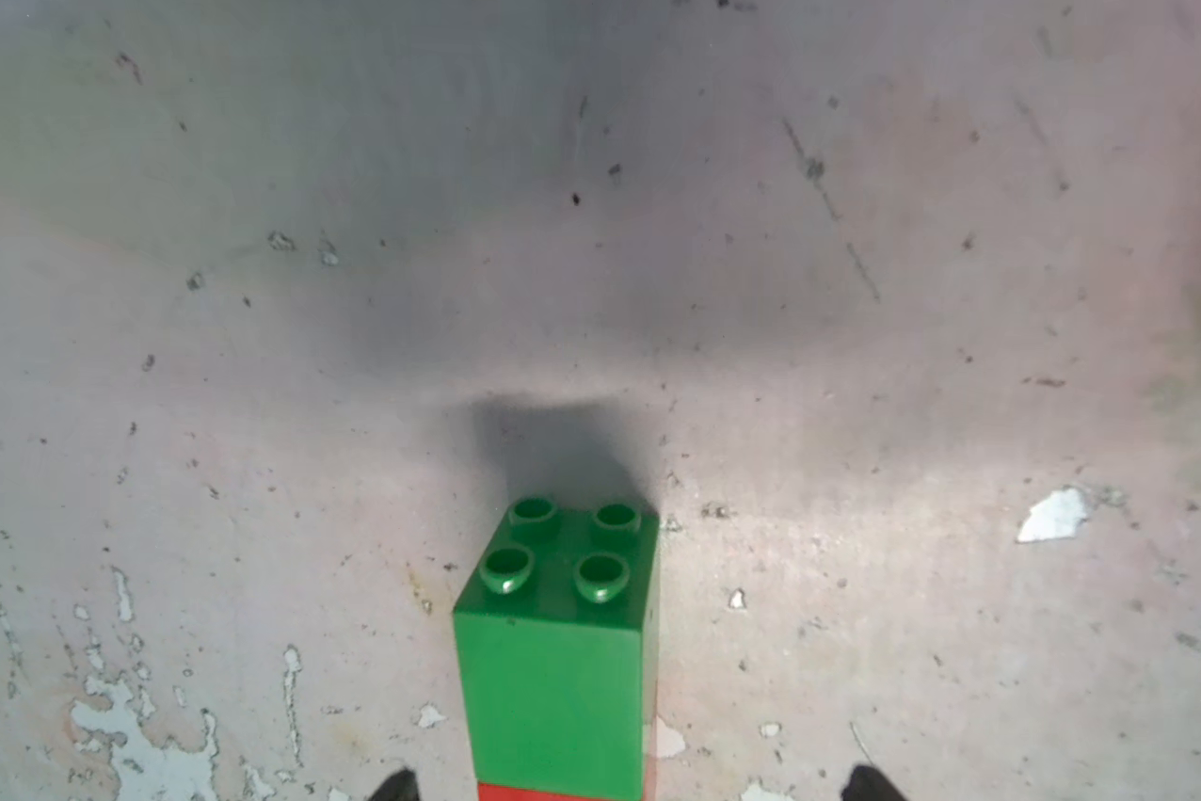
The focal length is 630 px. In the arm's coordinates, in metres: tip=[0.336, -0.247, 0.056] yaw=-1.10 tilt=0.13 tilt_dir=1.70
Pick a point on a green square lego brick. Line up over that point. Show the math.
Green square lego brick: pixel (551, 654)
Going straight down, the gripper lands at: (639, 725)
Offset right in the picture ≈ -0.014 m
Offset up in the picture ≈ 0.012 m
Picture right, in the arm's axes = (cos(yaw), sin(yaw)) = (cos(-1.10), sin(-1.10)) = (0.454, -0.891)
Picture up, in the arm's axes = (-sin(yaw), cos(yaw)) = (0.891, 0.454)
Move = offset right * picture right + offset up * picture up = -0.014 * (0.454, -0.891) + 0.012 * (0.891, 0.454) = (0.004, 0.018) m
Target = tip + move = (0.336, -0.247) + (0.004, 0.018) = (0.340, -0.229) m
Length of the move = sqrt(0.004^2 + 0.018^2) = 0.018 m
Lined up before moving (within 0.02 m)? 0.018 < 0.02, so yes
